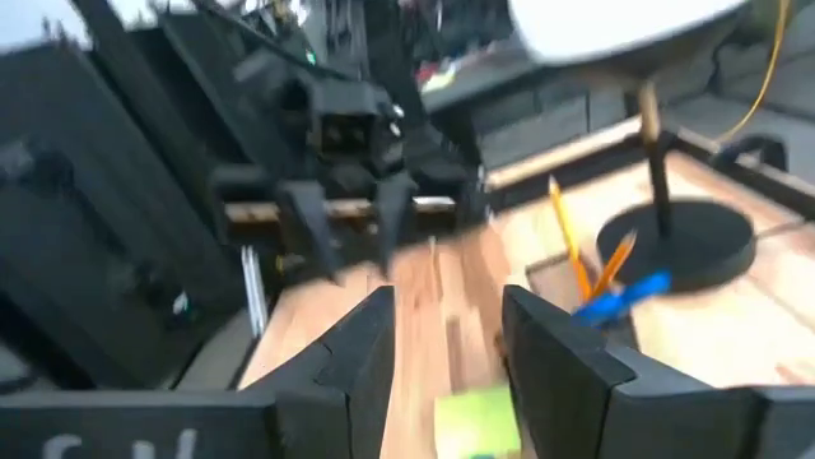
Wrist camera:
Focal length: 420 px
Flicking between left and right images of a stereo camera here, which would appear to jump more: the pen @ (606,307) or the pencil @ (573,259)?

the pen

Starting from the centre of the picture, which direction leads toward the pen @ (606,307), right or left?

right

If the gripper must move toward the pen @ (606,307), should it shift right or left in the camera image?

right

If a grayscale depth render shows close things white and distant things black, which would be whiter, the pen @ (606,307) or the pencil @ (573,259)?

the pen

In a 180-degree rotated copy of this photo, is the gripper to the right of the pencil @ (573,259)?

yes

